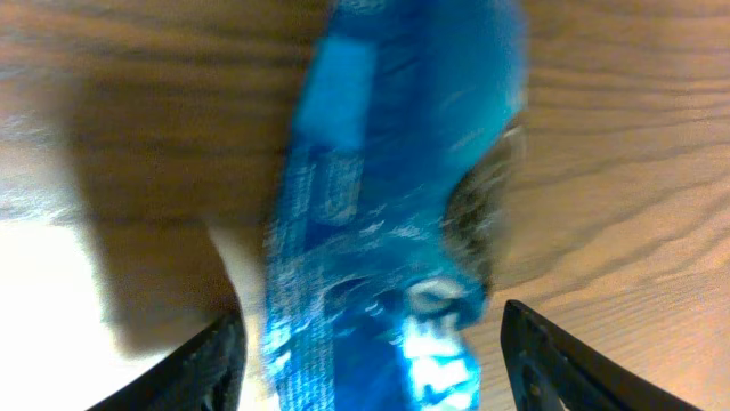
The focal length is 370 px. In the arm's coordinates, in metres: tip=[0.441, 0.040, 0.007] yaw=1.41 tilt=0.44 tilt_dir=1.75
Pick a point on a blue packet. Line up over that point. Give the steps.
Blue packet: pixel (350, 306)
Where the gripper would land: (360, 340)
Offset right in the picture ≈ -0.003 m
Offset up in the picture ≈ 0.010 m
Picture right, in the arm's axes = (cos(yaw), sin(yaw)) = (cos(1.41), sin(1.41)) = (0.160, 0.987)
Picture up, in the arm's axes = (-sin(yaw), cos(yaw)) = (-0.987, 0.160)
Move = offset right * picture right + offset up * picture up = -0.003 * (0.160, 0.987) + 0.010 * (-0.987, 0.160) = (-0.010, -0.001) m
Target = tip + move = (0.441, 0.040) + (-0.010, -0.001) = (0.431, 0.039) m
Distance to move = sqrt((-0.010)^2 + (-0.001)^2) = 0.010 m
Already lined up (within 0.02 m)? 0.010 < 0.02, so yes
